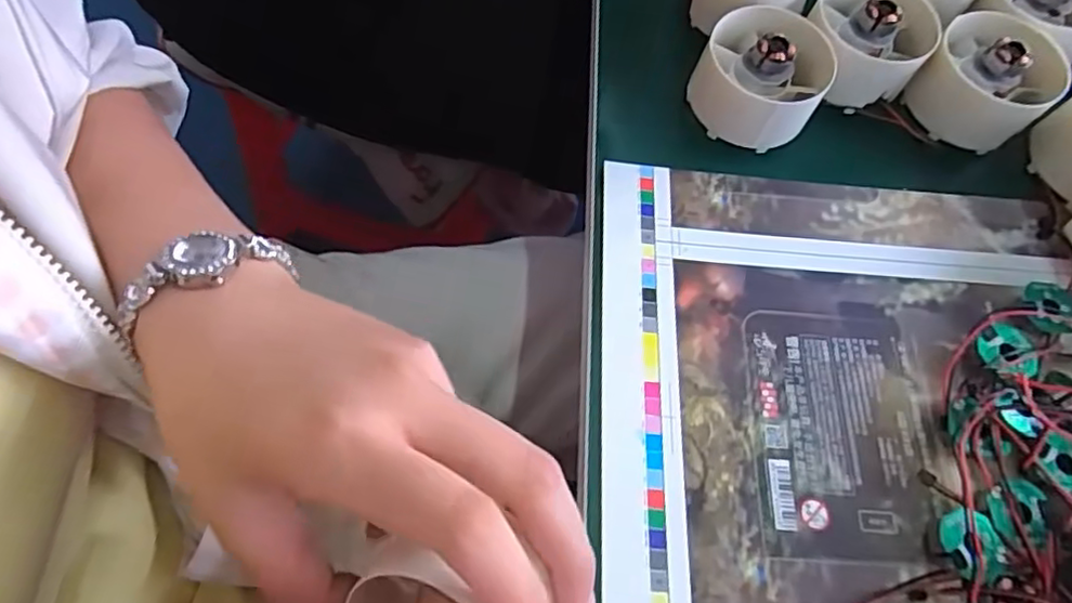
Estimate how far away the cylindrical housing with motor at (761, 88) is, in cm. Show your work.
Edges: (794, 13), (729, 145)
Real span: about 6.3 cm
Span in the image = sqrt((794 - 729)^2 + (145 - 13)^2) = 147 px
Focal length: about 670 px
Depth = focal length * real span / span in the image = 670 * 6.3 / 147 = 28.7 cm
